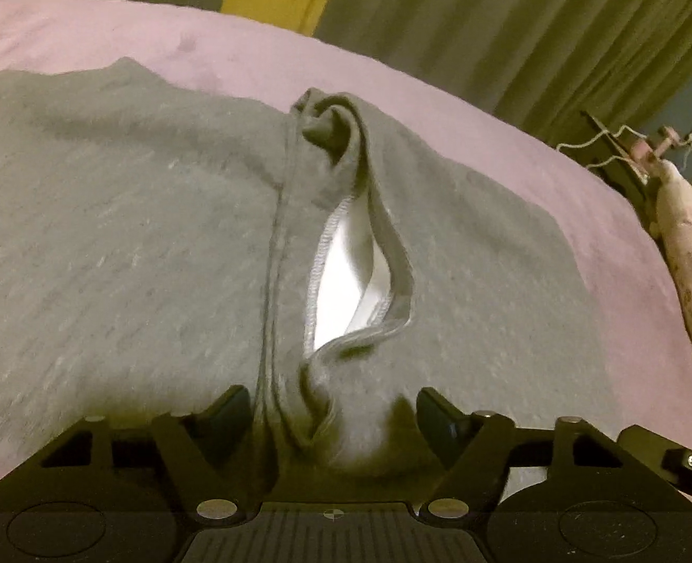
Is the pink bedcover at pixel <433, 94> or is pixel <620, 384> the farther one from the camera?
the pink bedcover at pixel <433, 94>
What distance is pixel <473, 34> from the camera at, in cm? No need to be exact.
105 centimetres
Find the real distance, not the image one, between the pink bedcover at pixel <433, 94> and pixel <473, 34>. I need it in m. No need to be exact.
0.84 metres
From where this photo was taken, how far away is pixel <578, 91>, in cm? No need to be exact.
126 centimetres
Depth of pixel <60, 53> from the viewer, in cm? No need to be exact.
26 centimetres
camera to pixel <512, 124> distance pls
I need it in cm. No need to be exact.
137 centimetres
